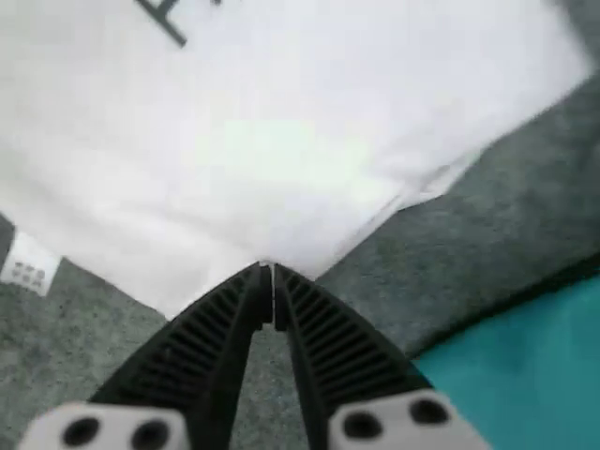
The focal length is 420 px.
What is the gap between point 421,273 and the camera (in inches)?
6.49

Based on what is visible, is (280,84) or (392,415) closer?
(392,415)

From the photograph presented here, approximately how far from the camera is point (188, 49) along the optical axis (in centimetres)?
13.0

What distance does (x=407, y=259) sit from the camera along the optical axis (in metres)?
0.162

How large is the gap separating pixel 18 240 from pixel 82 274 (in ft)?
0.087

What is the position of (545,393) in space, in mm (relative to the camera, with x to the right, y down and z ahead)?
(84, 59, 144)

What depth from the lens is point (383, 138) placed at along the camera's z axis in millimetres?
141

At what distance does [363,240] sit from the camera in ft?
0.522

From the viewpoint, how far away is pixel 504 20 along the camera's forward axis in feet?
0.405

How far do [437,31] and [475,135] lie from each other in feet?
0.117

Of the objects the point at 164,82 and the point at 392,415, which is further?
the point at 164,82

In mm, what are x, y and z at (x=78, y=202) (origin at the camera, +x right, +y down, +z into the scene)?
(-79, -6, 156)

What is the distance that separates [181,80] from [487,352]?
13.7cm

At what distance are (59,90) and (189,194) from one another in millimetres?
52

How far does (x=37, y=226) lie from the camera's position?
0.530ft

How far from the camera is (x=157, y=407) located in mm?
79

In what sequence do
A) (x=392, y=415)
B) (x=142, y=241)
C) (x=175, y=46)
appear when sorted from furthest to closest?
1. (x=142, y=241)
2. (x=175, y=46)
3. (x=392, y=415)

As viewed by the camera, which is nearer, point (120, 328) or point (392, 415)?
point (392, 415)

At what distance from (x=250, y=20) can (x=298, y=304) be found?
83mm

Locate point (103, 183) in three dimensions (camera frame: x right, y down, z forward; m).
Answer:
(-0.068, -0.013, 0.152)

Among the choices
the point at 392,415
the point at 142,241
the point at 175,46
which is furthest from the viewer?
the point at 142,241

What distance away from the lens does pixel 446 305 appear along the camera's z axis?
171 millimetres

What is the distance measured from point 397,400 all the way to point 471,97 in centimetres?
9.7
